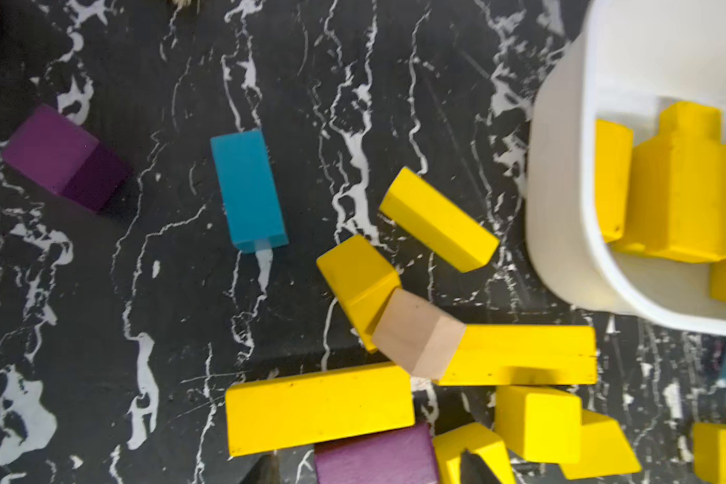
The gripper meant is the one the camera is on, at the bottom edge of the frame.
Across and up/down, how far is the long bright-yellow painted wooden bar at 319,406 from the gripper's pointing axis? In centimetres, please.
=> Left 2.5 centimetres; down 4.0 centimetres.
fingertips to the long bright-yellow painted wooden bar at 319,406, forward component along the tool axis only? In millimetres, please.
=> 61 millimetres.
